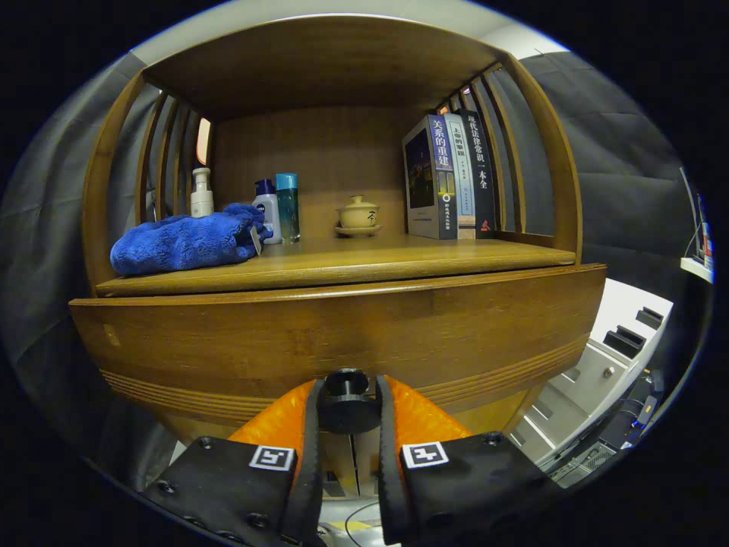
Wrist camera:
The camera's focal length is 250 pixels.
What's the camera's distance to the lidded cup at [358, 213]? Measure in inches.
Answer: 18.4
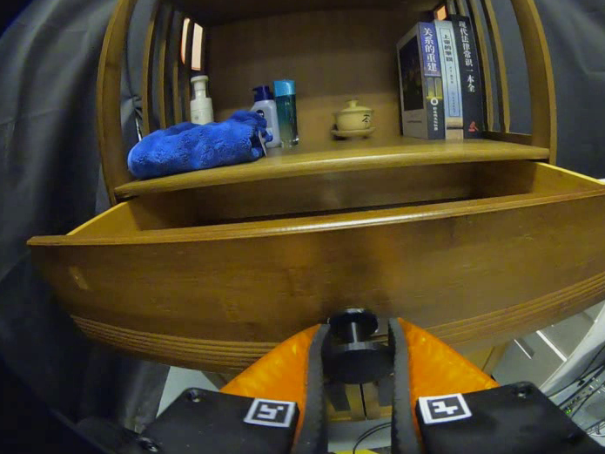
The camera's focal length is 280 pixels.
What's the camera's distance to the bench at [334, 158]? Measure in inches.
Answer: 11.1
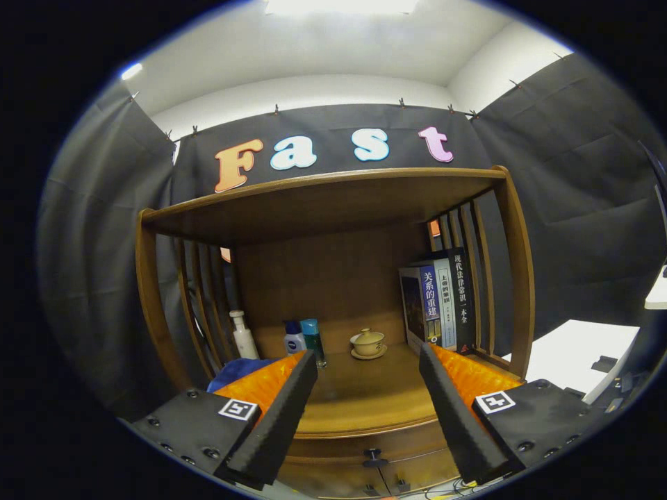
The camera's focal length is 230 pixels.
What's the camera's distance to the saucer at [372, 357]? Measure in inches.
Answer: 20.1
